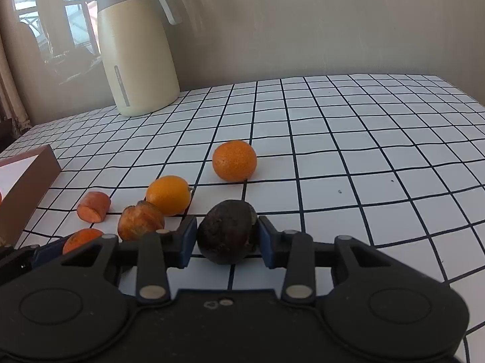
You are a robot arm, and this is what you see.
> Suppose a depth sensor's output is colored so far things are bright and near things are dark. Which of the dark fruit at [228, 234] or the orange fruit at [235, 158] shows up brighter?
the orange fruit
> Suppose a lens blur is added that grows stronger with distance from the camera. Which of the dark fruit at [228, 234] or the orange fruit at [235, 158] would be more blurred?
the orange fruit
